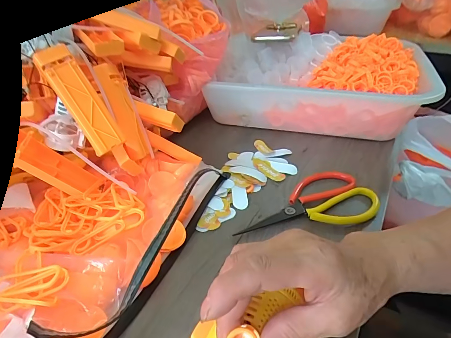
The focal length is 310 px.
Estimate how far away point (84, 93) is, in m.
0.301
